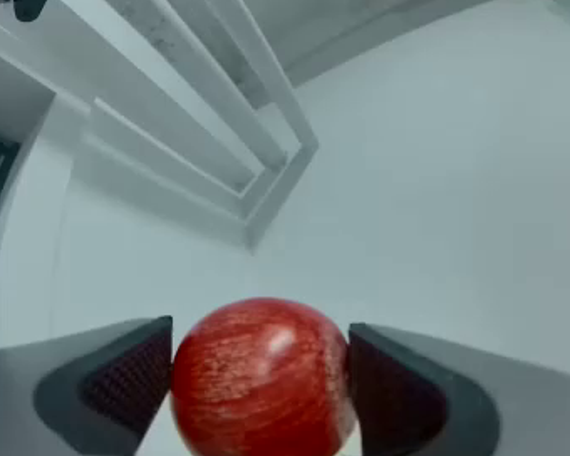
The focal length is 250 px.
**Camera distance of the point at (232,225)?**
119.4 cm

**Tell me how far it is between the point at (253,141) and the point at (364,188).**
55.4 cm

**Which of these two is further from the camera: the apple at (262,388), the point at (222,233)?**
the point at (222,233)

